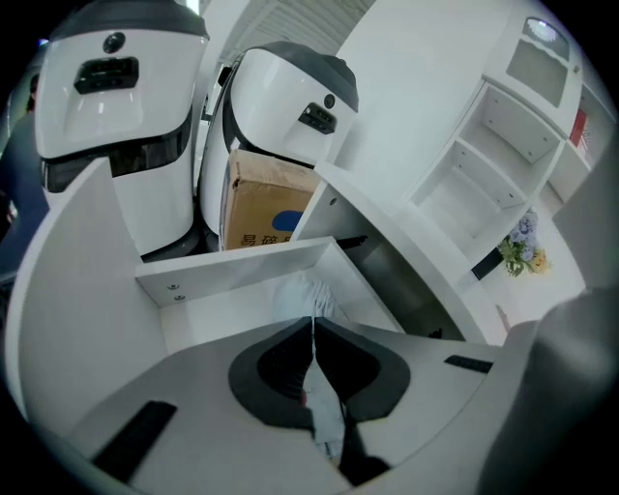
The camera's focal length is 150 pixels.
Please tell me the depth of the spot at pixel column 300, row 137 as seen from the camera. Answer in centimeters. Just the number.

44.9

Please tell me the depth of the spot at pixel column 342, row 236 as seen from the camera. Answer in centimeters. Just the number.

35.1

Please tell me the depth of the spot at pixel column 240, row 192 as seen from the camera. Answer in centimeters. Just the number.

23.8

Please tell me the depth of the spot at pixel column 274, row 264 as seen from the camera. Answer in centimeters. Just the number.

21.7

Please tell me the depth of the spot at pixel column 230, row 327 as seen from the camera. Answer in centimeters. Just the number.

16.9

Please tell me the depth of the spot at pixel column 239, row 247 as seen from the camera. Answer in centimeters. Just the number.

34.3

